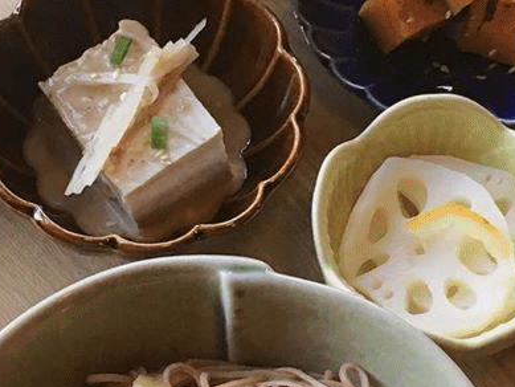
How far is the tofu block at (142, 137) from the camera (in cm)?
44.7
